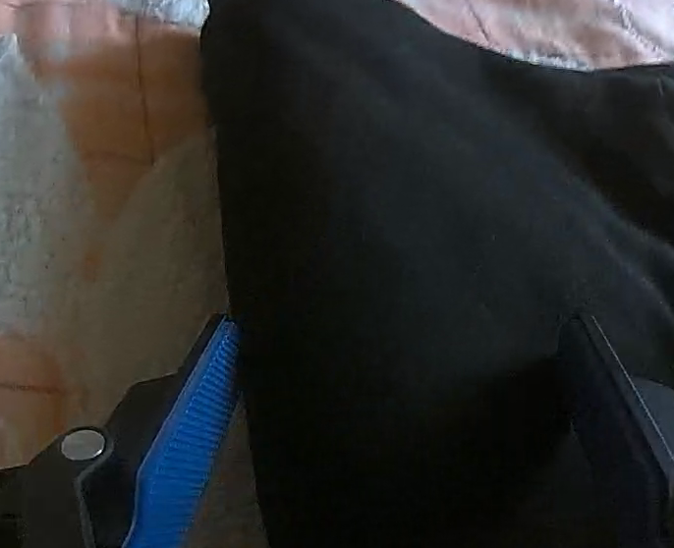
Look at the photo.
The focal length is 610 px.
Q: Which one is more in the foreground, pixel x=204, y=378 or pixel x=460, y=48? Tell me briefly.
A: Between pixel x=204, y=378 and pixel x=460, y=48, the one that comes first in depth is pixel x=204, y=378.
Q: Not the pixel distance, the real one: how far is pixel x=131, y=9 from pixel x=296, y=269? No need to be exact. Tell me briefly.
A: Going straight from pixel x=131, y=9 to pixel x=296, y=269 covers 6 inches.
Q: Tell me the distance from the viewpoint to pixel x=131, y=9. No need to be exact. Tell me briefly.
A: The distance between the lens and pixel x=131, y=9 is 8 inches.
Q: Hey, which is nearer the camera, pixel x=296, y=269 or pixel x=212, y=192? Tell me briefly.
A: Between pixel x=296, y=269 and pixel x=212, y=192, the one more in the foreground is pixel x=296, y=269.
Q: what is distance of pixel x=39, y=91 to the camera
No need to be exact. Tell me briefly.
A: The z-distance from the camera to pixel x=39, y=91 is 7 inches.
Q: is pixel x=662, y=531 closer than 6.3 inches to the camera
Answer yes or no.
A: Yes
